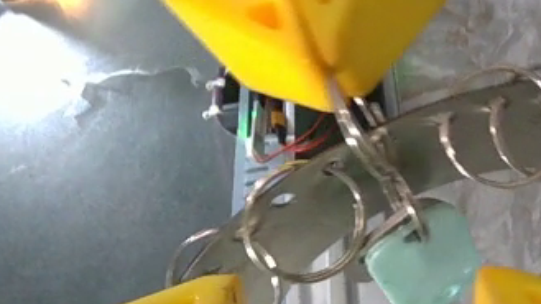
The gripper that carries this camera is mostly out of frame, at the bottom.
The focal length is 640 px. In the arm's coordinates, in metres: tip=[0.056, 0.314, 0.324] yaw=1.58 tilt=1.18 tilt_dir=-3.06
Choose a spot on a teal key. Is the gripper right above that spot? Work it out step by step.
Teal key: at (420, 268)
Spot straight below the gripper: below the picture
Gap right in the picture ≈ 0.007 m
Gap up in the picture ≈ 0.018 m
Picture right, in the arm's axes = (cos(yaw), sin(yaw)) = (cos(1.58), sin(1.58)) = (-0.009, 1.000)
Picture up, in the arm's axes = (-sin(yaw), cos(yaw)) = (-1.000, -0.009)
Move = gap right × picture right + gap up × picture up = 0.007 × (-0.009, 1.000) + 0.018 × (-1.000, -0.009) = (-0.018, 0.007) m
New position = tip + move = (0.056, 0.314) + (-0.018, 0.007) = (0.038, 0.321) m
Distance to move = √((-0.018)² + 0.007²) = 0.019 m
Lined up (within 0.02 m)? 0.019 < 0.02, so yes
